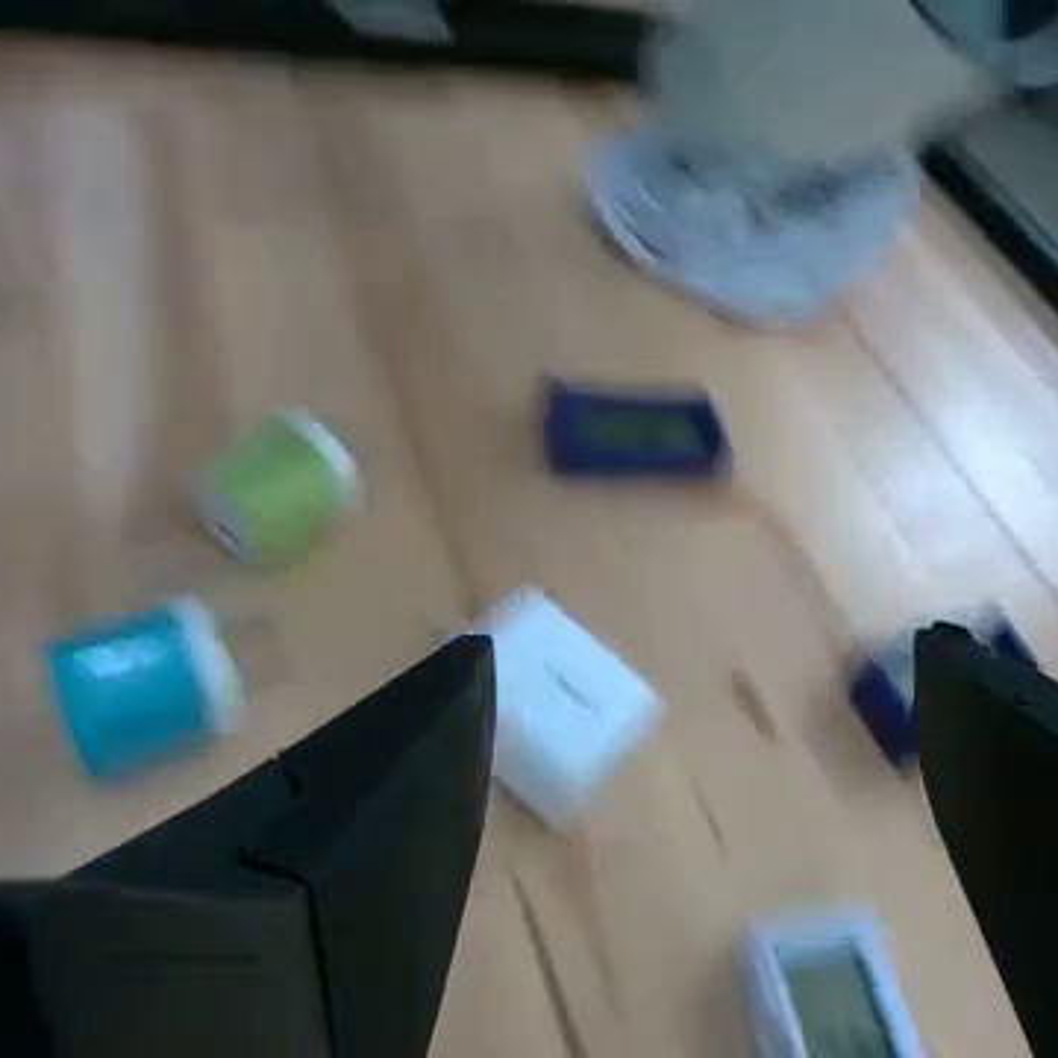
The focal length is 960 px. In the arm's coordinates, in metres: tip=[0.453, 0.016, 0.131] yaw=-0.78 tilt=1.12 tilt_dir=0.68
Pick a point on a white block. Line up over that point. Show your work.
White block: pixel (568, 706)
Where the gripper would land: (542, 1039)
Error right in the image ≈ -0.002 m
Error up in the image ≈ 0.066 m
Image right, in the arm's axes = (cos(yaw), sin(yaw)) = (cos(-0.78), sin(-0.78)) = (0.711, -0.703)
Image up, in the arm's axes = (-sin(yaw), cos(yaw)) = (0.703, 0.711)
Move = error right · image right + error up · image up = -0.002 · (0.711, -0.703) + 0.066 · (0.703, 0.711) = (0.045, 0.048) m
Target = tip + move = (0.453, 0.016) + (0.045, 0.048) = (0.498, 0.064) m
Length of the move = √(0.045² + 0.048²) = 0.066 m
Lined up before moving (within 0.02 m)? 0.066 ≥ 0.02, so no
